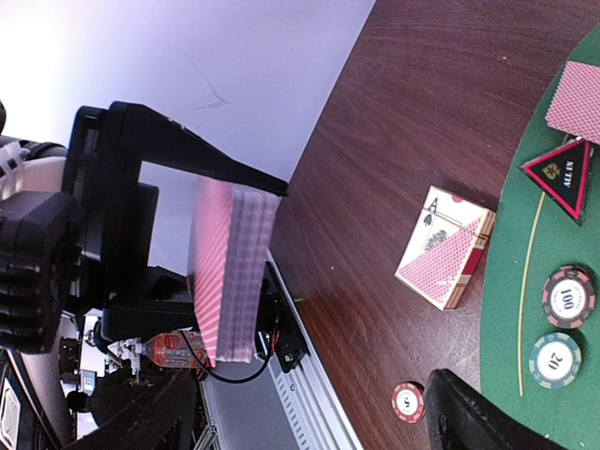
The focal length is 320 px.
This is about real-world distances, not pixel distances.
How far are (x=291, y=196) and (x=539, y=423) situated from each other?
1.562 feet

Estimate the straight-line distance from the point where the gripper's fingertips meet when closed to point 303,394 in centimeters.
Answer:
36.6

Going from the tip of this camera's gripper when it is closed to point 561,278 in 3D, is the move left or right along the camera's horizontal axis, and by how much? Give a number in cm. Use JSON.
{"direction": "right", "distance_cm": 17.2}

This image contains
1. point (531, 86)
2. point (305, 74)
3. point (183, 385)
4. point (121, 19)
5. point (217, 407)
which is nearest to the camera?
point (183, 385)

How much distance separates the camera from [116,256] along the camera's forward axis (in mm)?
136

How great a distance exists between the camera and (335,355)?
14.77 inches

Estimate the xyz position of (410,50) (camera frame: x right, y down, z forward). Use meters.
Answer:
(0.131, -0.214, 0.341)

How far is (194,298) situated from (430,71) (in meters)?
0.33

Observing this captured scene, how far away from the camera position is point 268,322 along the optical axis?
0.48 meters

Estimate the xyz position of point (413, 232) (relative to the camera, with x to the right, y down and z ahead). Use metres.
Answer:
(0.109, 0.009, 0.306)

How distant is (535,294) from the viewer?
18.7 cm

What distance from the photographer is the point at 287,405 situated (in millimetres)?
435

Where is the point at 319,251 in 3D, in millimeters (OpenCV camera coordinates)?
(20, 40, 445)

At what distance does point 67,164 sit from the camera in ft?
0.36

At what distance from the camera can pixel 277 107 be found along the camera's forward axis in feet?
1.72

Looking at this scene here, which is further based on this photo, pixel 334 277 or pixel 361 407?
pixel 334 277

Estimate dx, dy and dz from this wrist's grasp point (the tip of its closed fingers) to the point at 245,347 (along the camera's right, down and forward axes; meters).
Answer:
(-0.023, -0.010, 0.014)

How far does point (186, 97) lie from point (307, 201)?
264 mm

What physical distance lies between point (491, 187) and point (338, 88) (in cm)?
30.9

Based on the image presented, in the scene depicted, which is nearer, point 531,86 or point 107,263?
point 107,263

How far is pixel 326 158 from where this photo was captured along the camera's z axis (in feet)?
1.53

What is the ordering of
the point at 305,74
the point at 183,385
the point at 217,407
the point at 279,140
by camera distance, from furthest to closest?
the point at 217,407
the point at 279,140
the point at 305,74
the point at 183,385

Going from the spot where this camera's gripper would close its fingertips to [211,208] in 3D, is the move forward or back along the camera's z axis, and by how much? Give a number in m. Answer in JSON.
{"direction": "forward", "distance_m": 0.031}

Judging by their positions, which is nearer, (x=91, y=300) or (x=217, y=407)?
(x=91, y=300)

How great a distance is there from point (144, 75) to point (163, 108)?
65 mm

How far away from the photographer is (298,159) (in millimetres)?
593

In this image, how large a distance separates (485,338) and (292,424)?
329 millimetres
